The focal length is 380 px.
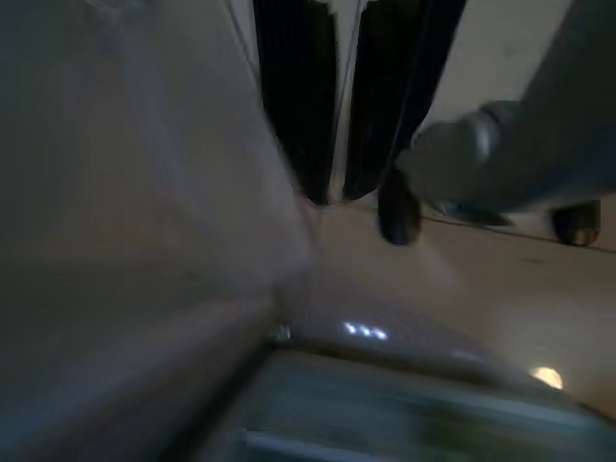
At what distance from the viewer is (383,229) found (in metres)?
0.680

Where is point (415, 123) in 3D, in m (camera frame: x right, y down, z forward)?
(0.021, -0.023, 0.076)

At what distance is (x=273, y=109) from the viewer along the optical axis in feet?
0.249

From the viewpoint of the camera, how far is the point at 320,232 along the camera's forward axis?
2.261 feet

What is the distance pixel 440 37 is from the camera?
6.4 centimetres

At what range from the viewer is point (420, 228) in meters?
0.671

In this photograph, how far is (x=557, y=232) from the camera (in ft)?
2.083

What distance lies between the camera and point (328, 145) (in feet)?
0.266

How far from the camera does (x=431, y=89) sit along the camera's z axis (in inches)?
2.78

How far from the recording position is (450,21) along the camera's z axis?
0.062 meters

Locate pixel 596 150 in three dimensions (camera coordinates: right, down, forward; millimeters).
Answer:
(134, -40, 175)
